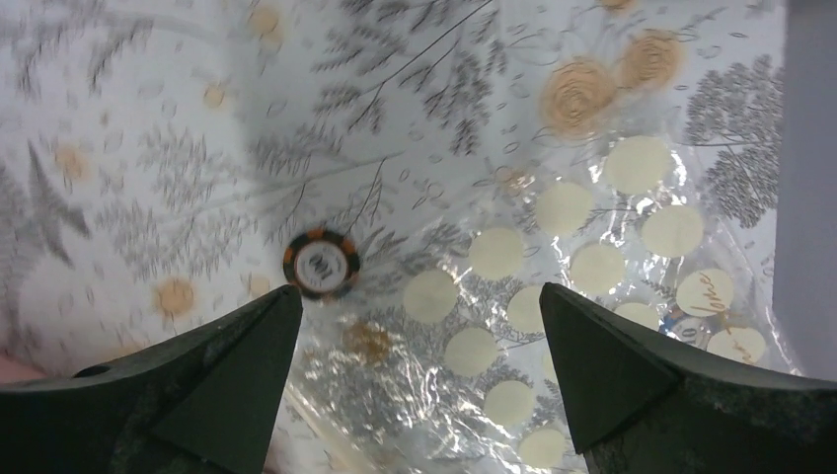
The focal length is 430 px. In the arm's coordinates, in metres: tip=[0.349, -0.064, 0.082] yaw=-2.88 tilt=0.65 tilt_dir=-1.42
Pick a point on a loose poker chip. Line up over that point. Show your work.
Loose poker chip: at (321, 264)
Going straight down, the gripper lands at: (409, 242)
Gap right in the picture ≈ -0.046 m
Gap up in the picture ≈ -0.010 m
Picture right, in the arm's axes = (cos(yaw), sin(yaw)) = (cos(-2.88), sin(-2.88)) = (-0.966, -0.259)
Picture up, in the arm's axes = (-sin(yaw), cos(yaw)) = (0.259, -0.966)
Move = gap right × picture right + gap up × picture up = -0.046 × (-0.966, -0.259) + (-0.010) × (0.259, -0.966) = (0.042, 0.022) m
Goal = tip + move = (0.349, -0.064) + (0.042, 0.022) = (0.391, -0.042) m
Length of the move = √(0.042² + 0.022²) = 0.047 m
Lined up already (within 0.02 m)? 0.047 ≥ 0.02, so no
